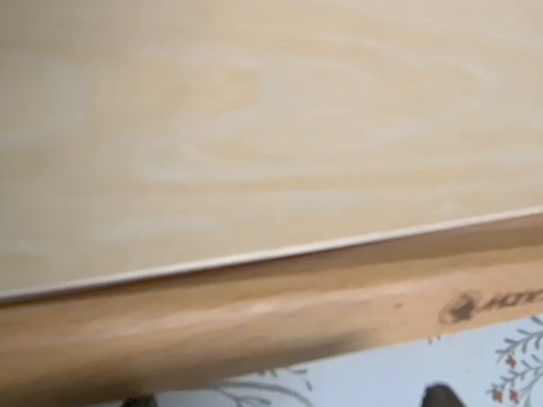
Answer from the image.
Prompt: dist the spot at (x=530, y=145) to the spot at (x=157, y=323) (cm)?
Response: 7.6 cm

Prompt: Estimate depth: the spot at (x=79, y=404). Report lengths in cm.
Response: 9.5 cm

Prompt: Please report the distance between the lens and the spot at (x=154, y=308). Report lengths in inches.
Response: 3.5 in

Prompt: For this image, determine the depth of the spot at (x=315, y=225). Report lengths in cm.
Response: 9.3 cm

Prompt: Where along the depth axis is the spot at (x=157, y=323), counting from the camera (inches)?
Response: 3.5 in

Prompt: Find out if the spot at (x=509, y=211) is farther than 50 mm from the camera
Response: yes

